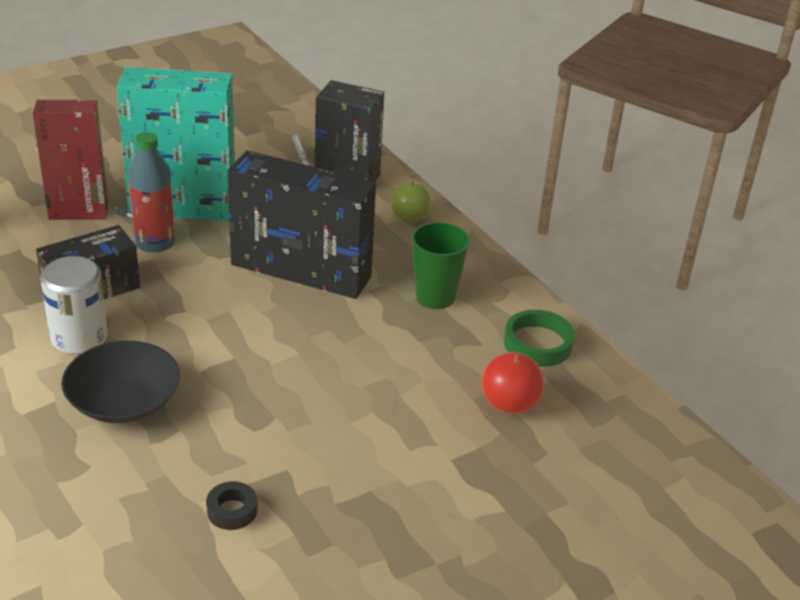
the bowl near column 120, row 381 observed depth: 1.53 meters
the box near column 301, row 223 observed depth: 1.65 meters
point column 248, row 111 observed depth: 2.10 meters
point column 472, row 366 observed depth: 1.60 meters
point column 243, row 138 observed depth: 2.03 meters
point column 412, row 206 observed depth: 1.82 meters
